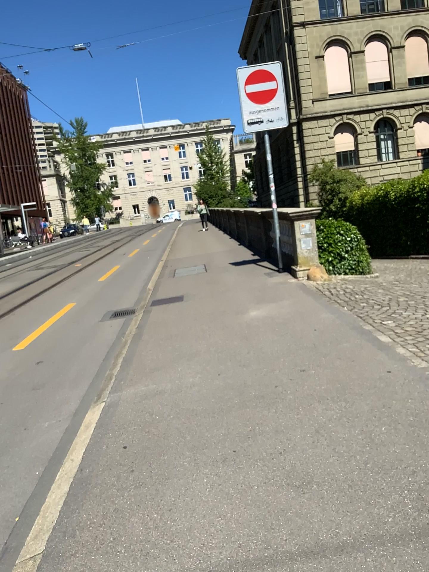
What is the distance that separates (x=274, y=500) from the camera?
7.33ft

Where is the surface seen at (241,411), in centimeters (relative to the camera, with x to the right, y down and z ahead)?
(18, 85, 323)

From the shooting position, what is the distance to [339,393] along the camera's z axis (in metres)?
3.23

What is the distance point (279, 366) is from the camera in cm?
389

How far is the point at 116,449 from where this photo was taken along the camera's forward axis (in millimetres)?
2975

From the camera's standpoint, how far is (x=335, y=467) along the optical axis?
7.95 ft

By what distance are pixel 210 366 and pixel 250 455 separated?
1502 mm

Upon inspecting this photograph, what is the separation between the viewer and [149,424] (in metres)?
3.23

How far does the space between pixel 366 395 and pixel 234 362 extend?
131 cm

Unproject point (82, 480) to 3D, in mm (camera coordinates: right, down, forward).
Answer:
(-747, 1105, 2699)

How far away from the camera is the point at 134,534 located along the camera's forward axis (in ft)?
7.11

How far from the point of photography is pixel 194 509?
2266 millimetres

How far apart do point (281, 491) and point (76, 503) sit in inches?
42.2

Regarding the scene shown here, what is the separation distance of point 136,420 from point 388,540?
1891 millimetres

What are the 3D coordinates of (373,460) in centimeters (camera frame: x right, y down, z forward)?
(80, 89, 243)

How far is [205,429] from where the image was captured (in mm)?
3057
